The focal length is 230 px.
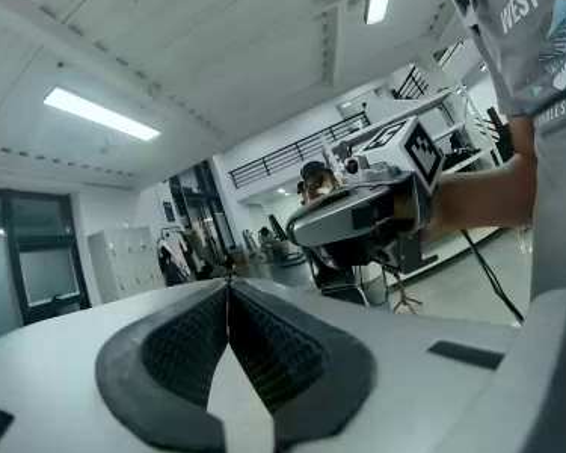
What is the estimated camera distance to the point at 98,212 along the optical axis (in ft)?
9.162

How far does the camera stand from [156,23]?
108.3 centimetres

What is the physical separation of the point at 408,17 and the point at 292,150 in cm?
364.7

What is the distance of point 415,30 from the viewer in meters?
2.559

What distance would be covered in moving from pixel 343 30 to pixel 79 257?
4.465 metres

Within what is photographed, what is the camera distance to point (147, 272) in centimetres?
305.7

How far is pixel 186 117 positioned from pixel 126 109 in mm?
728

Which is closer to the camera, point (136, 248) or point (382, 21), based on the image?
point (382, 21)

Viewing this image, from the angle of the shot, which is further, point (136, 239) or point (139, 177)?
point (139, 177)

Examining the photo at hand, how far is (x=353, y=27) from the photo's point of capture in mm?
2067

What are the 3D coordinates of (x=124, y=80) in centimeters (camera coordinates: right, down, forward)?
(-125.9, -115.2, 128.7)

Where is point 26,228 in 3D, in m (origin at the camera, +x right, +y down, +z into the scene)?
(-3.283, 0.269, 1.867)

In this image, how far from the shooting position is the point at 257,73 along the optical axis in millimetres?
2316

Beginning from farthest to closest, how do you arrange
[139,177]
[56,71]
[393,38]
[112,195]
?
[139,177]
[112,195]
[393,38]
[56,71]

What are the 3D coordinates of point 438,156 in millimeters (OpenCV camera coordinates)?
(171, -66, 226)

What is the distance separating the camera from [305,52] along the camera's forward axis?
228.4 cm

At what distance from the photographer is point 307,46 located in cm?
218.2

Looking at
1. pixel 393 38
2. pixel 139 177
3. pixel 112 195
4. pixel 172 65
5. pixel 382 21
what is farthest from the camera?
pixel 139 177

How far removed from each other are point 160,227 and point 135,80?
129.94 inches

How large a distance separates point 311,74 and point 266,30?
4.345 ft

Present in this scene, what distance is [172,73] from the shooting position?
169.2cm

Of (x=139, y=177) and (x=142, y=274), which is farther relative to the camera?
(x=139, y=177)

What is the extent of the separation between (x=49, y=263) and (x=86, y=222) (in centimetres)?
79.2
